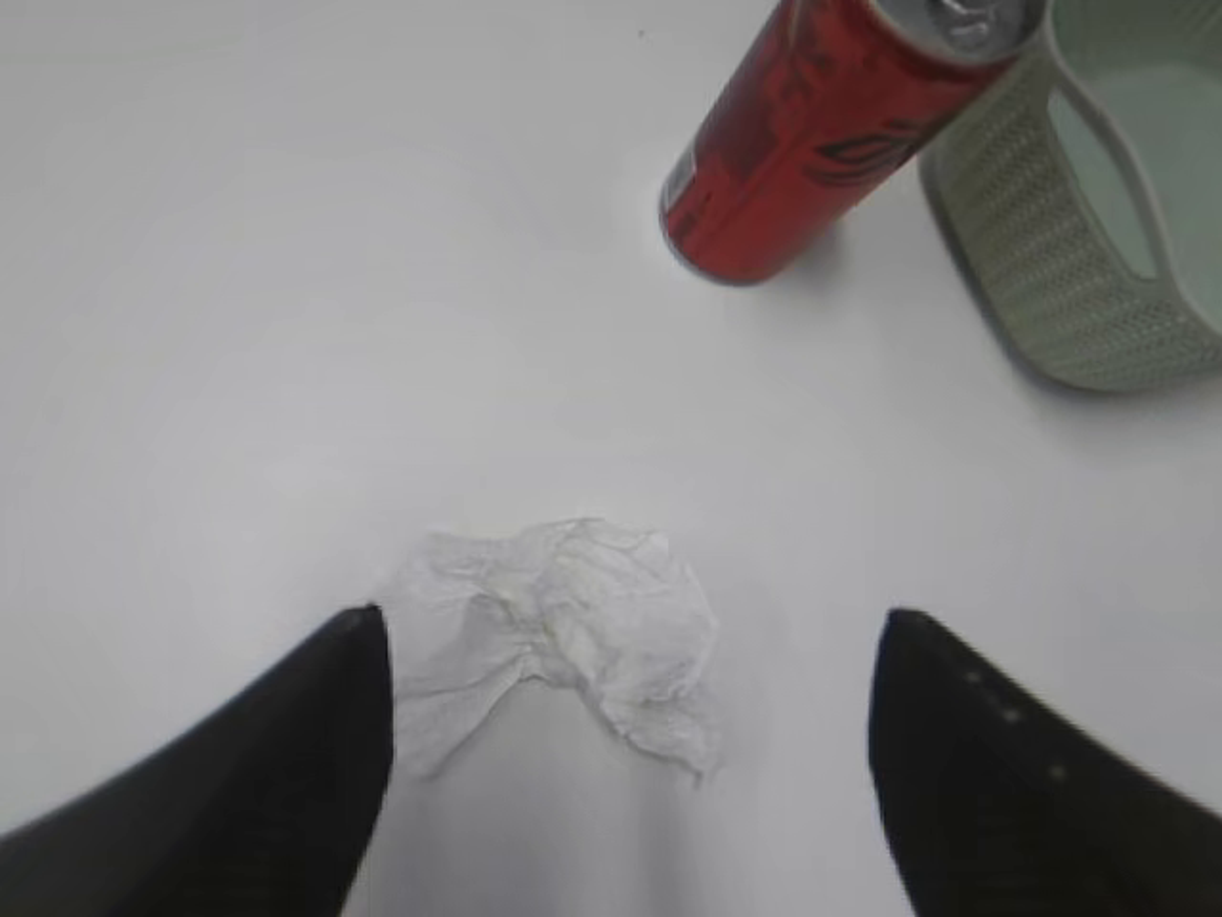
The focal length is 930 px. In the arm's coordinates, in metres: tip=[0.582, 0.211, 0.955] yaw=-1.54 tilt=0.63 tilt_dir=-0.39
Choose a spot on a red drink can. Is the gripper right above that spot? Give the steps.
Red drink can: pixel (846, 85)
Where the gripper would land: (454, 651)
Gap right in the picture: about 0.073 m
Gap up in the picture: about 0.137 m
Picture right, in the arm's axes = (cos(yaw), sin(yaw)) = (cos(-1.54), sin(-1.54)) = (0.031, -1.000)
Picture up, in the arm's axes = (-sin(yaw), cos(yaw)) = (1.000, 0.031)
Move = gap right * picture right + gap up * picture up = 0.073 * (0.031, -1.000) + 0.137 * (1.000, 0.031) = (0.139, -0.069) m
New position = tip + move = (0.582, 0.211) + (0.139, -0.069) = (0.721, 0.142) m
Length of the move = sqrt(0.139^2 + (-0.069)^2) = 0.155 m
Lined up (within 0.02 m)? 0.155 >= 0.02, so no
